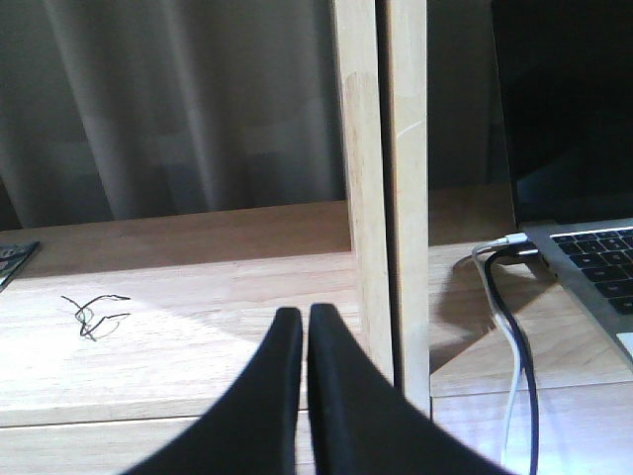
Q: In the wrist cam, what up/down offset separates the end effector's pointing axis from the laptop at (564, 49)?
A) up 48mm B) down 48mm
A: A) up 48mm
Q: Is the laptop at (564, 49) leftward or rightward of the gripper?
A) right B) left
A: A) right
Q: How far away along the pointing direction is the laptop at (564, 49) from the gripper fingertips?
A) 371mm B) 244mm
A: A) 371mm
